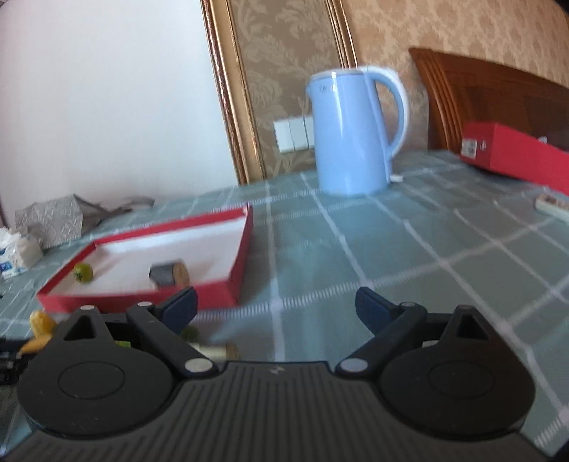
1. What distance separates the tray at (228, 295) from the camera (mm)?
About 232 millimeters
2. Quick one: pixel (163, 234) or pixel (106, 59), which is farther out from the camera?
Pixel (106, 59)
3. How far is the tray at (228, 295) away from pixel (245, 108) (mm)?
About 591 millimeters
